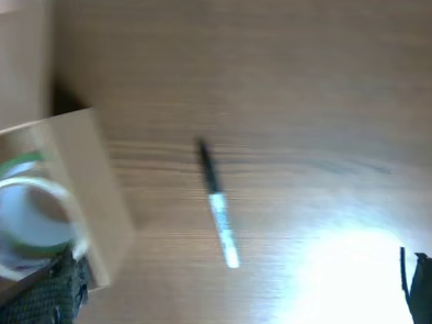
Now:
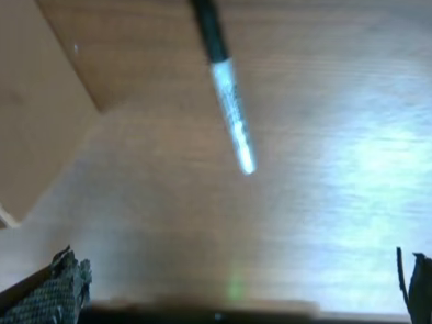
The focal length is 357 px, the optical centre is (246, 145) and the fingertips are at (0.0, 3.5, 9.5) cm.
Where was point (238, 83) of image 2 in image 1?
[224, 206]
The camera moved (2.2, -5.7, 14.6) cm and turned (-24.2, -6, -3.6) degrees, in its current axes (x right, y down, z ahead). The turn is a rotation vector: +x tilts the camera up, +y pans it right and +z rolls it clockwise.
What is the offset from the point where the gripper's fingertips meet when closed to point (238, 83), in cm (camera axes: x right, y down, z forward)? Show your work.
Match in image 1: (224, 206)
Lens distortion: small
Without the rotation = (224, 206) rotated by (24.2, 6, 3.6) degrees = (263, 52)
Shift in y = 52 − 83 = -31 px
Pixels from centre = 52 − 145 = -93 px
Depth = (focal length × move down − pixels from centre × move ahead) / shift = (357 × (-5.7) − (-93) × 14.6) / (-31) = (-2034.9 − (-1357.8)) / (-31) = -677.1 / (-31) = 21.8 cm
Right of the camera = (x − centre x) × depth / focal length = (238 − 246) × 21.8 / 357 = -0.5 cm
Down from the camera = (y − centre y) × depth / focal length = (83 − 145) × 21.8 / 357 = -3.8 cm
From the fingertips = (right, down, depth) − fingertips = (-0.5, -3.8, 21.8) − (0.0, 3.5, 9.5) = (-0.5, -7.3, 12.3) cm
Would closing now pinch that exact spot? no
